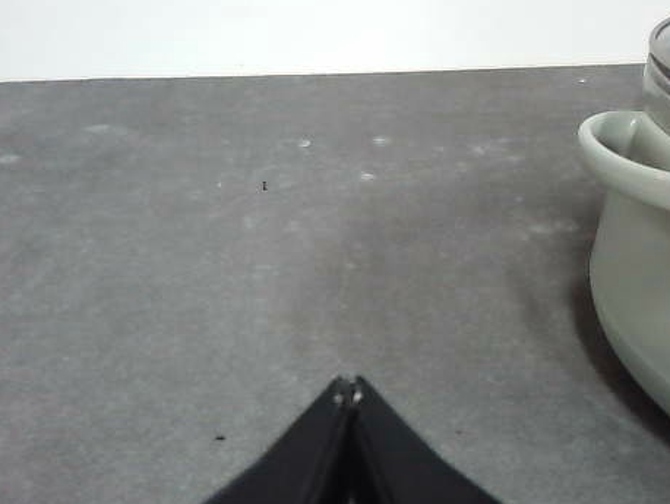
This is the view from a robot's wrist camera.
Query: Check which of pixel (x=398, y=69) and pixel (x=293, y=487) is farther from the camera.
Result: pixel (x=398, y=69)
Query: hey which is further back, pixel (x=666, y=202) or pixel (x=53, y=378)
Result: pixel (x=53, y=378)
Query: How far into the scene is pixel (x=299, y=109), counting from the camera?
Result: 63.5 centimeters
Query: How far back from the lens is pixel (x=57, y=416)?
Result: 29.4 centimeters
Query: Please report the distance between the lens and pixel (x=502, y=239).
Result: 41.4 centimeters
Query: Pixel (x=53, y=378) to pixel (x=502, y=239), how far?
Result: 26.6 centimeters
